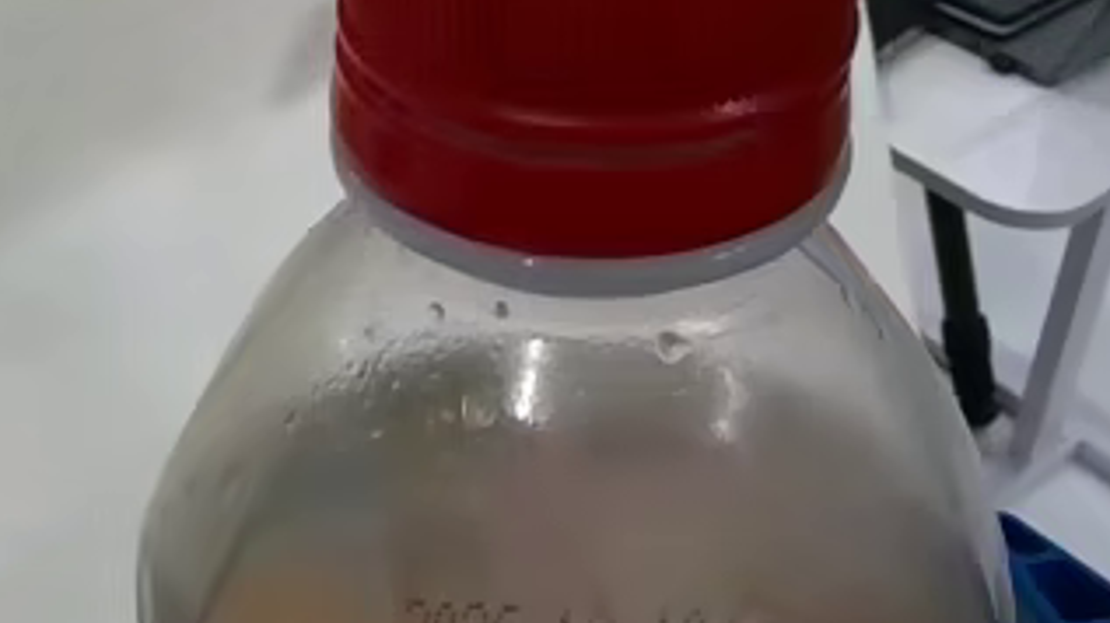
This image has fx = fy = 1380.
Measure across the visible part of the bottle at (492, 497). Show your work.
Real span: about 6.1 cm
Endpoints: (155, 497), (982, 497)
Apparent span = 982 - 155 = 827 px
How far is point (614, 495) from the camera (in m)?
0.081
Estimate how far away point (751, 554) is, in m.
0.082
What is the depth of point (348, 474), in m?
0.085
